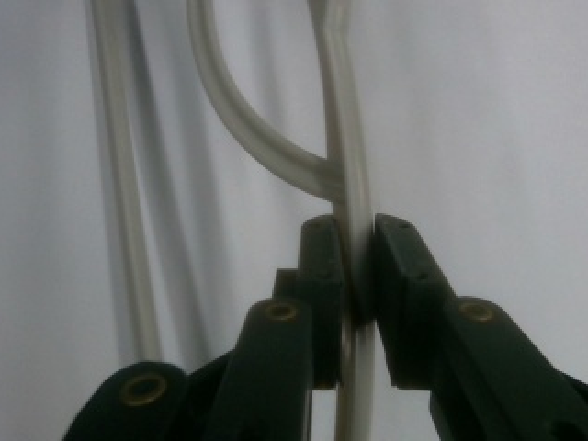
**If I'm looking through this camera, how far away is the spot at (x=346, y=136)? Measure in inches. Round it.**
4 inches.

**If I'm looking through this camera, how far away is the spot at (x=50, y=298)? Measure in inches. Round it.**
6 inches.

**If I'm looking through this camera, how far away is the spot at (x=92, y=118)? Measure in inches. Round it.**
7 inches.

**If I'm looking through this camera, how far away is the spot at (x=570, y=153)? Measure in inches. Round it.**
10 inches.

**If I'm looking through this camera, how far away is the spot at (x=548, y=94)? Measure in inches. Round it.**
10 inches.

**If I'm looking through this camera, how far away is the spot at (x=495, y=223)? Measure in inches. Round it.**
9 inches.

